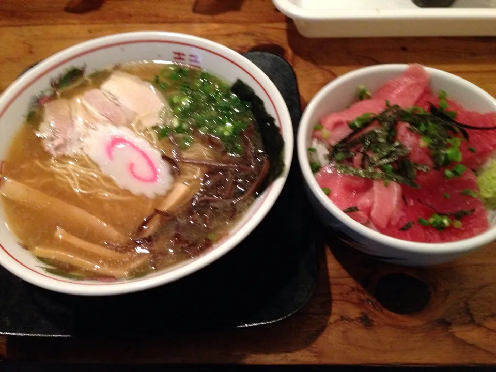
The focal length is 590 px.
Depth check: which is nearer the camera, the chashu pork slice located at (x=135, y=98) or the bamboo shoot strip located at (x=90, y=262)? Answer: The bamboo shoot strip.
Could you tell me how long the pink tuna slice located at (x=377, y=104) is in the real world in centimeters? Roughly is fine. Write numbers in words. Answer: Nine centimetres.
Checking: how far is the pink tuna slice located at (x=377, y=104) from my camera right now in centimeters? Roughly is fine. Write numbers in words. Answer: Forty-one centimetres.
